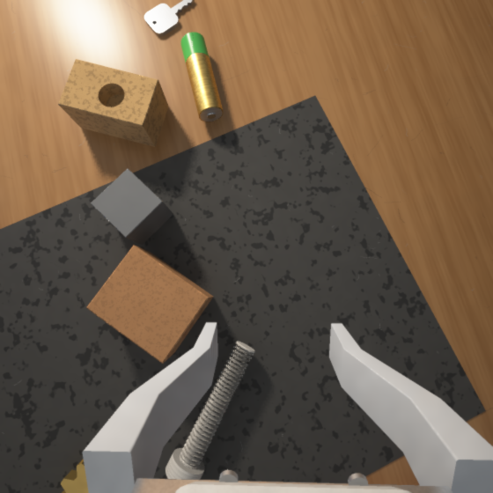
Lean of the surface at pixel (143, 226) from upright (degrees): 1°
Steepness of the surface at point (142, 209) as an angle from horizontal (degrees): 0°
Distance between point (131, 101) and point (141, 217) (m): 0.091 m
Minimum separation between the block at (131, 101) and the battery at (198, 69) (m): 0.023 m
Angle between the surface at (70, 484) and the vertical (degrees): 89°
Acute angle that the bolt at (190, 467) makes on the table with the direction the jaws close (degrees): 63°
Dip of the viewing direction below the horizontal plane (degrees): 82°
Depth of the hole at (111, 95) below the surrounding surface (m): 0.013 m
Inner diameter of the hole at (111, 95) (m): 0.020 m
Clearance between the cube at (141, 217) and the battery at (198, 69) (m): 0.073 m
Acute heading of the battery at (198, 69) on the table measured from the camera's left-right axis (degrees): 76°
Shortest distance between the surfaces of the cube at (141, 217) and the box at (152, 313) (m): 0.008 m
